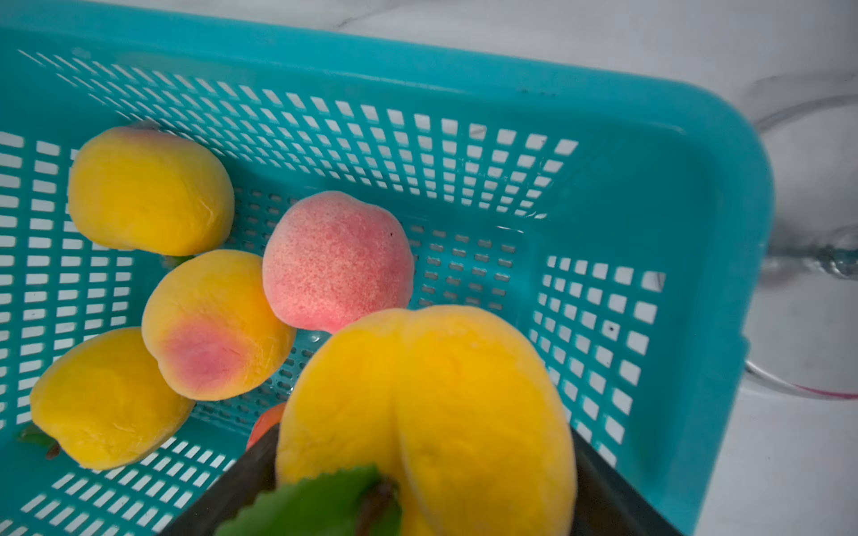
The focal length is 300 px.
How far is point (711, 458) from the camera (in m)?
0.087
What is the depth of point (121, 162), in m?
0.155
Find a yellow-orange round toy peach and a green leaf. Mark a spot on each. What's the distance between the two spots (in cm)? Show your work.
Yellow-orange round toy peach: pixel (218, 341), depth: about 15.2 cm
Green leaf: pixel (353, 486), depth: about 6.2 cm
Gap across the image: about 8.8 cm
Depth gap = 15.2 - 6.2 = 9.0 cm
Straight-line distance = sqrt(gap across the image^2 + depth gap^2) = sqrt(8.8^2 + 9.0^2) = 12.6 cm
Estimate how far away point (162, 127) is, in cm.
17.3
